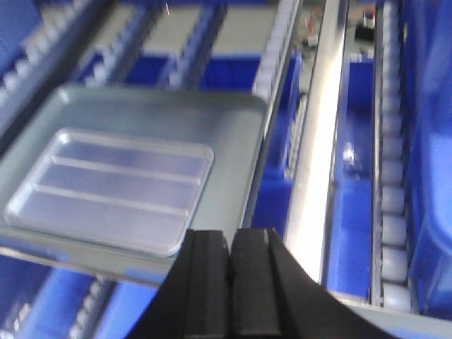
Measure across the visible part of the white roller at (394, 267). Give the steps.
Physical span ≈ 3.2 cm
Endpoints: (394, 281), (395, 248)
Apparent span = sqrt((395 - 394)^2 + (281 - 248)^2) = 33 px
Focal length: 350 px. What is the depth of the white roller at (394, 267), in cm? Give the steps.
Distance = focal length * physical span / apparent span = 350 * 3.2 / 33 = 33.9 cm
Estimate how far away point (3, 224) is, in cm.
42.5
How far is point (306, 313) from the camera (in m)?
0.069
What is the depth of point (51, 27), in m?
0.651
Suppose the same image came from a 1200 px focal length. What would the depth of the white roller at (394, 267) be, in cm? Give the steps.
Distance = focal length * physical span / apparent span = 1200 * 3.2 / 33 = 116.4 cm
